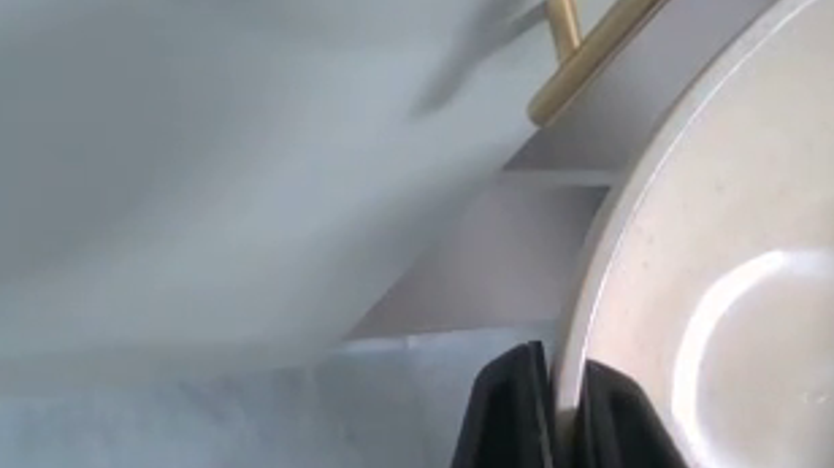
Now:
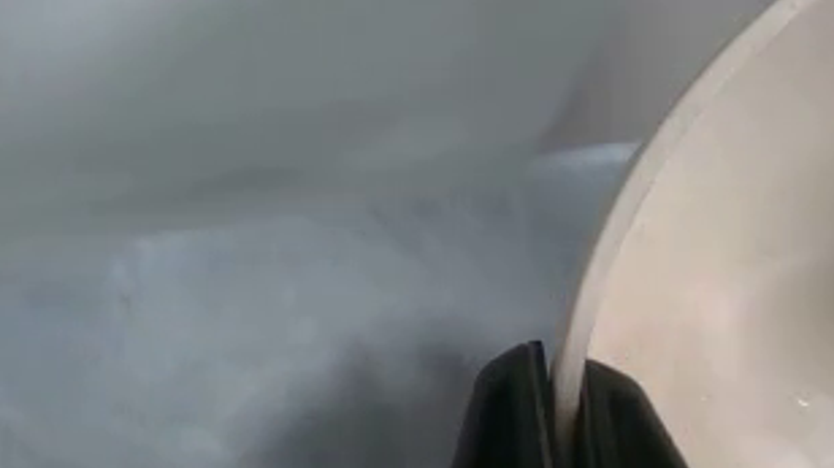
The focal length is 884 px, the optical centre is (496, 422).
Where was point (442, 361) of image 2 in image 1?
out of view
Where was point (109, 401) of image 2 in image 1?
out of view
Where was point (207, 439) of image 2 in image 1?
out of view
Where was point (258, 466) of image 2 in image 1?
out of view
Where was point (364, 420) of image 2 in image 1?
out of view
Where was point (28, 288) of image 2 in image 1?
out of view
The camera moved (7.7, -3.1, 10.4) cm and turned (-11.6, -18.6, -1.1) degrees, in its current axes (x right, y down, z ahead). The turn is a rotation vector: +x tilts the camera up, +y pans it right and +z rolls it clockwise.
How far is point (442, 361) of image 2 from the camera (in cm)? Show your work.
In image 1: out of view, so can't triangulate
Depth by eye ≈ 67.6 cm
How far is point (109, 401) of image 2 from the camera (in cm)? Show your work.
In image 1: out of view, so can't triangulate
Depth by eye ≈ 64.3 cm
